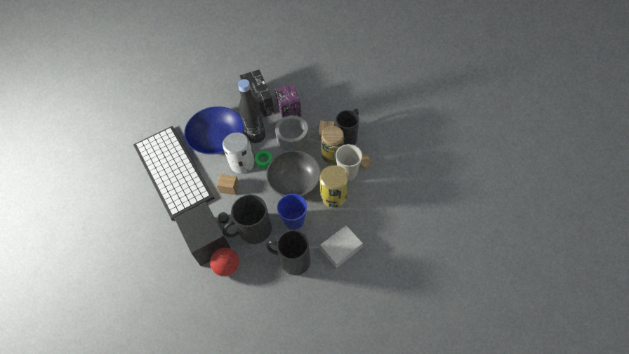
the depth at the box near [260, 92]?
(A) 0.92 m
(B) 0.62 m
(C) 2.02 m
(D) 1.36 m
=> D
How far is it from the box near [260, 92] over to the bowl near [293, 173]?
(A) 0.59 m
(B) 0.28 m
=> B
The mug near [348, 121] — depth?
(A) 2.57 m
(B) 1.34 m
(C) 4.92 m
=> B
